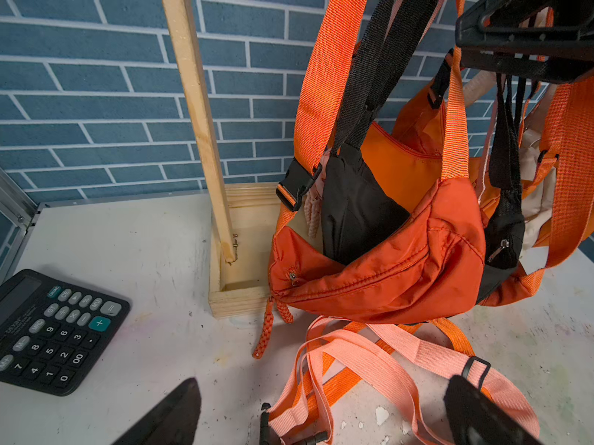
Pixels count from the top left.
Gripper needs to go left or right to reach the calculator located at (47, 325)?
left
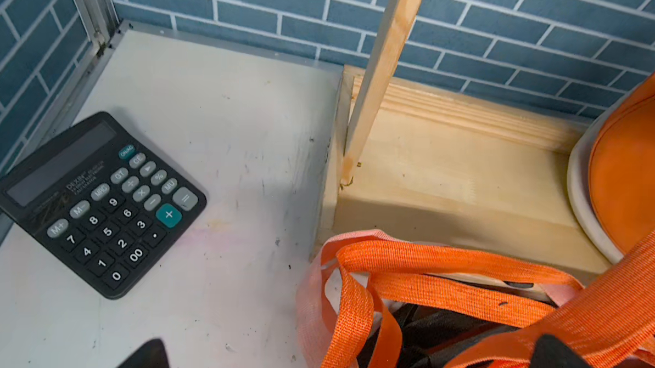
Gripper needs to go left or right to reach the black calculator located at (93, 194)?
left
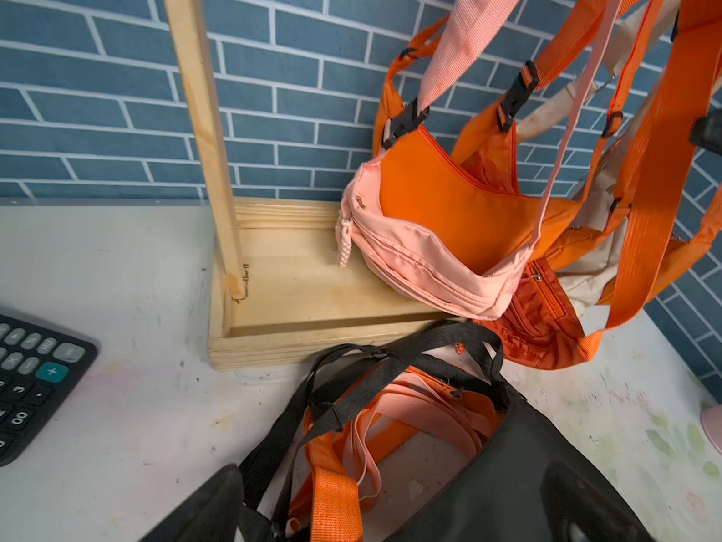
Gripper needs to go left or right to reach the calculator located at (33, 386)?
left
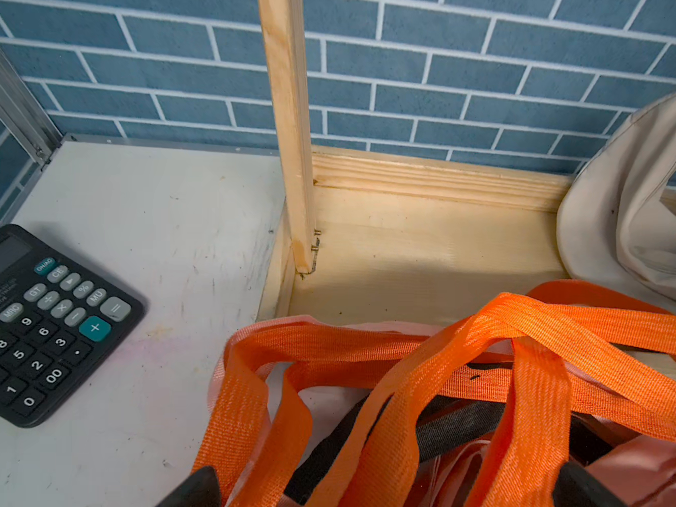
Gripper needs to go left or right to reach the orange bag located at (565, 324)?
right
